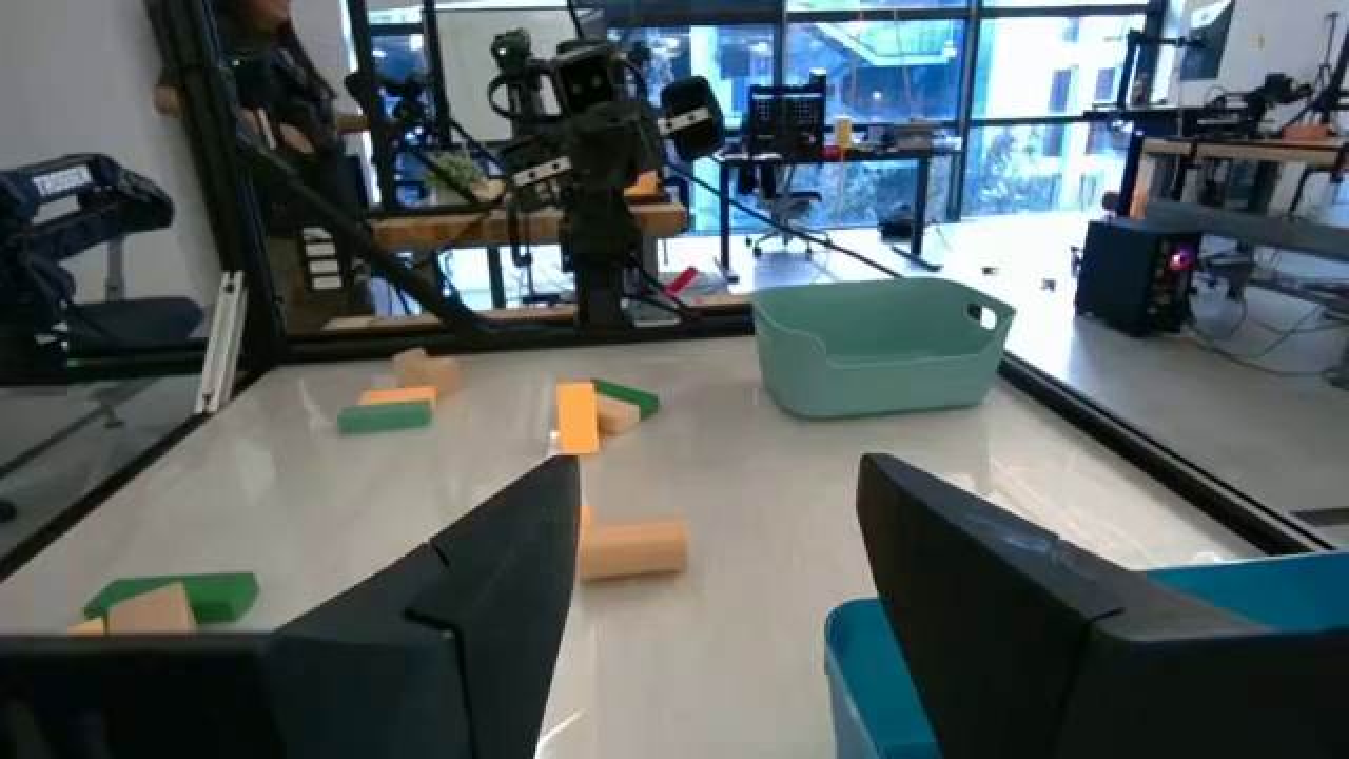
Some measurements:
Question: If this photo were printed and then turned round through a full circle, which side would the blue bin @ (x=1286, y=591) be on, left or right?
Answer: right

Question: Would turning the camera to the right make the smooth teal bin @ (x=924, y=340) drift toward the edge of the frame?
Answer: no

Question: Which side should I shove the smooth teal bin @ (x=924, y=340) from, right or left, so it slides out of the frame across the closer side edge?
Answer: left

